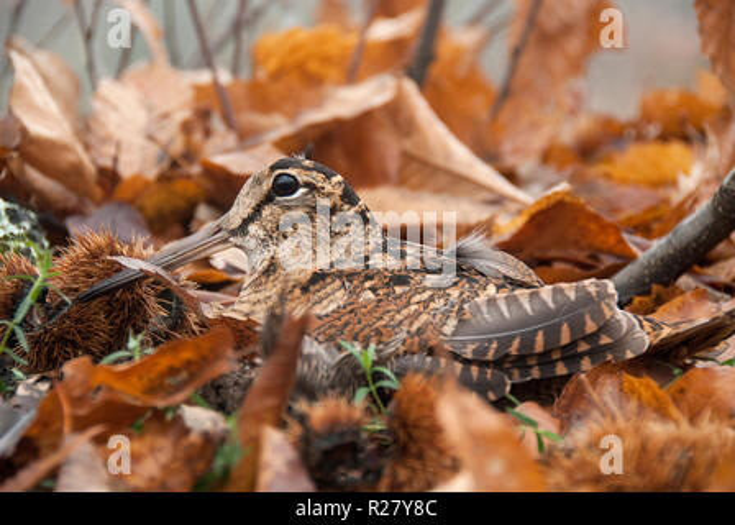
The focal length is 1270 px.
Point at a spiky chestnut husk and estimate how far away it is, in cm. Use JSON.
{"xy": [417, 438], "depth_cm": 52.4}
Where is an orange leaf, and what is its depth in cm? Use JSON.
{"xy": [266, 401], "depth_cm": 50.8}
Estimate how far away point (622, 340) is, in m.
0.571
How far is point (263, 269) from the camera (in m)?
0.639
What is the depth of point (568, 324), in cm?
56.2
